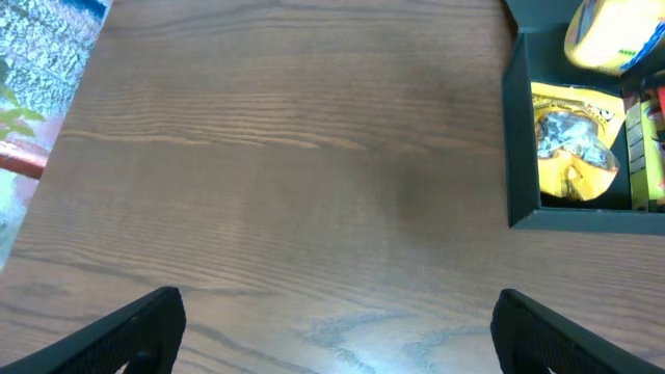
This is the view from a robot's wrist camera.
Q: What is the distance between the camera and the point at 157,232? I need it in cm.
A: 44.7 cm
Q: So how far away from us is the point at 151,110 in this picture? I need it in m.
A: 0.516 m
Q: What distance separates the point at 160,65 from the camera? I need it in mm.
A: 542 mm
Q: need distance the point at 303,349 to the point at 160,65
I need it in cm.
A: 48.2 cm
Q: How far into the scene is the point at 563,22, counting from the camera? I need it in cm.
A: 31.9 cm
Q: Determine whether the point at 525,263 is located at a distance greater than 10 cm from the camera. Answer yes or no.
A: Yes
